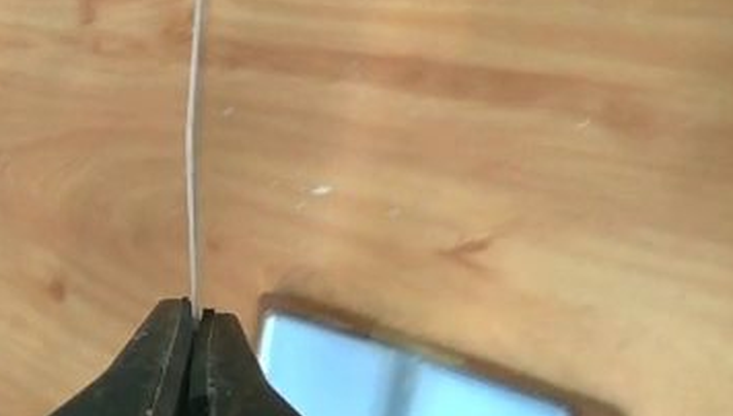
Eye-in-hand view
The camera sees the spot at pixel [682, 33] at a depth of 30.4 centimeters.
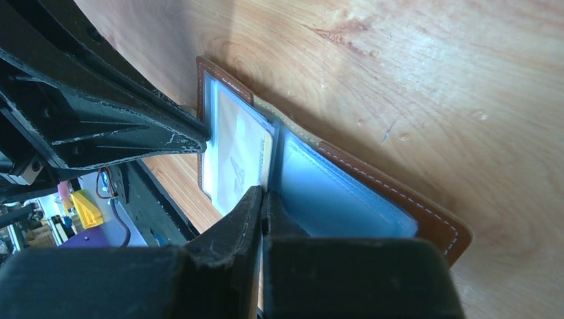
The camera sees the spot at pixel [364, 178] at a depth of 11.0 centimeters.
